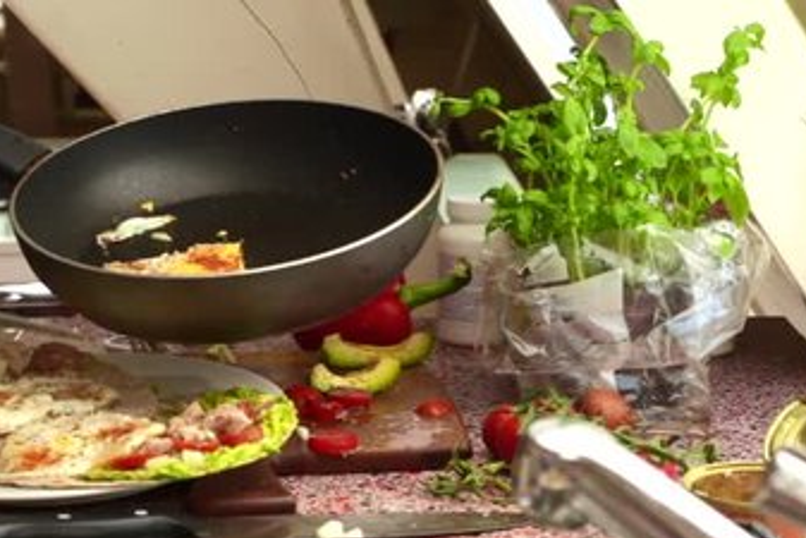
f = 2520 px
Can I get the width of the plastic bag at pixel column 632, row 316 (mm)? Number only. 162
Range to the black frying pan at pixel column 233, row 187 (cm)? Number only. 171.0
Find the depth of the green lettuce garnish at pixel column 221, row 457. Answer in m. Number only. 1.509
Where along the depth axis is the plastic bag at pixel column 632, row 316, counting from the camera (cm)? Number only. 163.6
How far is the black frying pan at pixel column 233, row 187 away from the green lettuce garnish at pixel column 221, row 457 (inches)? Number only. 10.7
